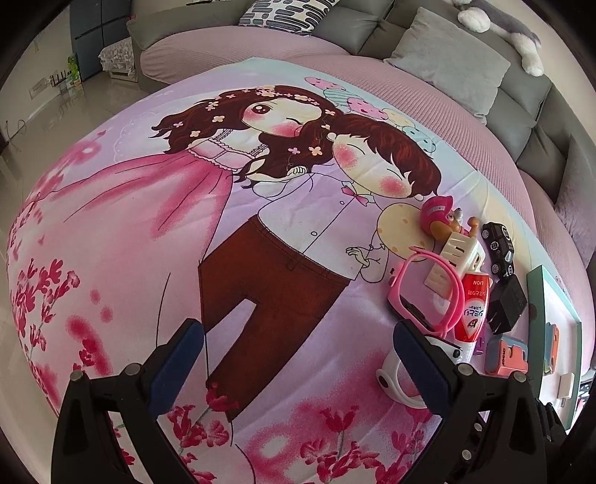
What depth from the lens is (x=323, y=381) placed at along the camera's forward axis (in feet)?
0.390

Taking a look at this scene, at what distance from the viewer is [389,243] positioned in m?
0.174

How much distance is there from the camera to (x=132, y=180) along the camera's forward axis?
150mm

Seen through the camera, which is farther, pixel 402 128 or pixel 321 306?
pixel 402 128

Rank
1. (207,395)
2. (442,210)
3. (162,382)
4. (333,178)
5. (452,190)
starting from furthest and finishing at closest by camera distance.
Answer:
(452,190)
(333,178)
(442,210)
(207,395)
(162,382)

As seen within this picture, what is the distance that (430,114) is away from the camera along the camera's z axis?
0.350 metres

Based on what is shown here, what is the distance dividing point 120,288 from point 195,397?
8.2 cm

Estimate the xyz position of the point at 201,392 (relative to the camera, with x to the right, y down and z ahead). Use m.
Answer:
(-0.053, 0.075, 0.103)

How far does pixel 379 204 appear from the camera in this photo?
0.626 feet

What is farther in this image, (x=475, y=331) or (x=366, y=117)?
(x=366, y=117)

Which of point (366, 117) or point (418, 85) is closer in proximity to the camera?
point (366, 117)

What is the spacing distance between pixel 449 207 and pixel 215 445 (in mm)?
236

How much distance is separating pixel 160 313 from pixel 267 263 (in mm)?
75

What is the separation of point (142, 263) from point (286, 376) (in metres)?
0.115

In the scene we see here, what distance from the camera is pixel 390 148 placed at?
8.89 inches

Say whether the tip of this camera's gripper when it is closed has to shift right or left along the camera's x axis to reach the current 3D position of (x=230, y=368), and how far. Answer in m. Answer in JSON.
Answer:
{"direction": "left", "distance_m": 0.037}

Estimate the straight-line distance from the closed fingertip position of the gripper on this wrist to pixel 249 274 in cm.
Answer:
3.9

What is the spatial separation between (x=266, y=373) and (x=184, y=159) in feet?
0.590

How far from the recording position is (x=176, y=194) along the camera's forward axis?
0.500ft

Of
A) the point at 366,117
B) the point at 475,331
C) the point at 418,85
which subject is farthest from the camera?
the point at 418,85

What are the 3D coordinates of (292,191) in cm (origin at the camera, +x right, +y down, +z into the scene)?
(-0.4, -5.1, 17.6)

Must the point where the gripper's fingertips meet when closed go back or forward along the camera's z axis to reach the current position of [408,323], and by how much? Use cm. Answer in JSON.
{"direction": "back", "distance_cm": 3.0}

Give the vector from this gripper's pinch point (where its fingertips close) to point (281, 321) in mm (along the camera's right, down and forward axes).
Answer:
(-9, 3, 1)

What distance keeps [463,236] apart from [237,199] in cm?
17.3

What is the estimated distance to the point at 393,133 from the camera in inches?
9.67

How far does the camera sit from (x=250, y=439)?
0.313ft

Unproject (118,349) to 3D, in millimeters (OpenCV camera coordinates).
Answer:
(-108, 56, 99)
